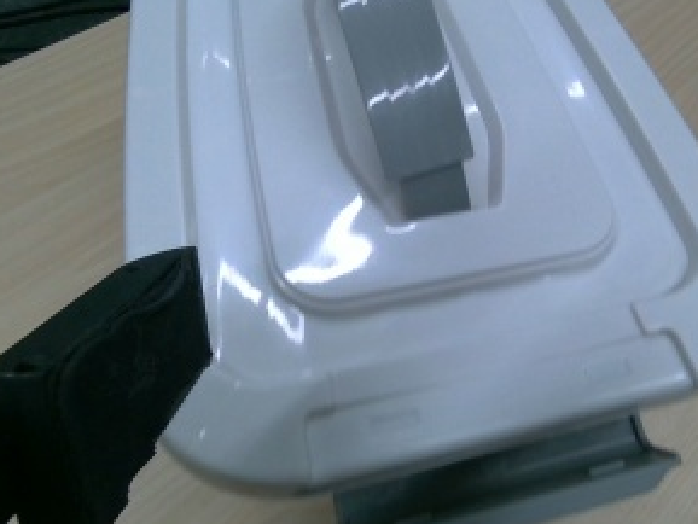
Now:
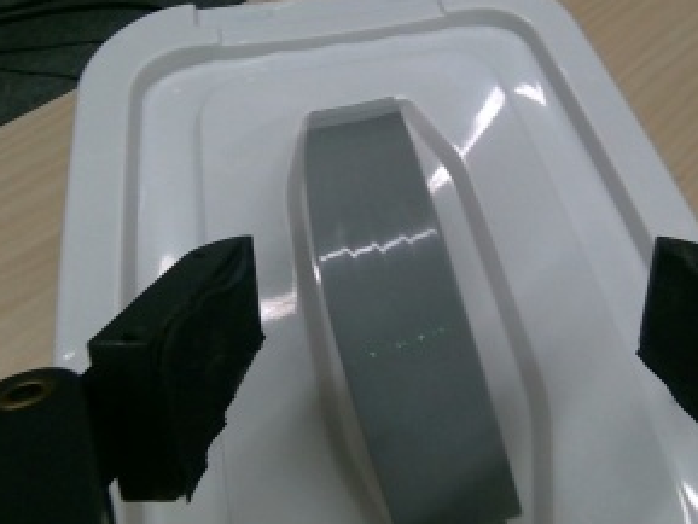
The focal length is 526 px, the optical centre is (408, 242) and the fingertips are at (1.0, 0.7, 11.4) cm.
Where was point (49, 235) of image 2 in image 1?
[101, 124]
